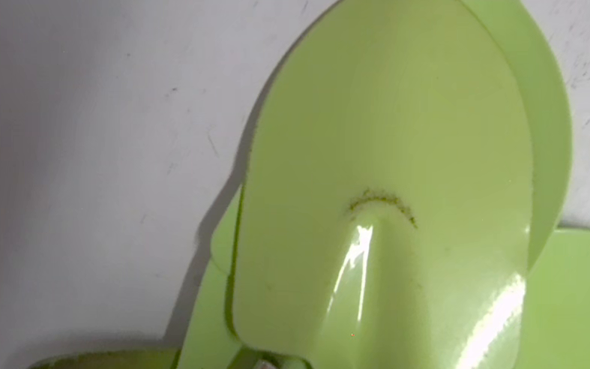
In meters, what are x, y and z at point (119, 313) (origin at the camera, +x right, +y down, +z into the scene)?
(-0.049, 0.034, 0.148)

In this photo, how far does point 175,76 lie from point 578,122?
108mm

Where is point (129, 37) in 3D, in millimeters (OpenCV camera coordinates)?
(-44, -37, 145)

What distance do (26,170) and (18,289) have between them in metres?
0.032

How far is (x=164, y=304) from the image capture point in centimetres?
14.5

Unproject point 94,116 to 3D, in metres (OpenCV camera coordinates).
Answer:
(-0.054, -0.017, 0.147)

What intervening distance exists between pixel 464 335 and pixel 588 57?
76mm

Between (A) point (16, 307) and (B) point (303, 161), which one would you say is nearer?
(B) point (303, 161)

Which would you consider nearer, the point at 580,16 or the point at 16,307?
the point at 580,16

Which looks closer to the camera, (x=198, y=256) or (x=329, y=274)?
(x=329, y=274)

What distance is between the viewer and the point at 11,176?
152 millimetres

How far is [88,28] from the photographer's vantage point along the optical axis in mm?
147

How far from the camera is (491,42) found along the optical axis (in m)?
0.123

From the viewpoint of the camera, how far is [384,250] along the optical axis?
11.4cm

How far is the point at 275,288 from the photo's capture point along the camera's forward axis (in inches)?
4.68

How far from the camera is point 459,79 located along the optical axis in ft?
0.399

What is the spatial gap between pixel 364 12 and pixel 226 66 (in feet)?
0.129

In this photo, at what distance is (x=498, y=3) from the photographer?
12.6cm

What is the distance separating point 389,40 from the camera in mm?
125

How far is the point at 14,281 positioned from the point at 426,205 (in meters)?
0.117
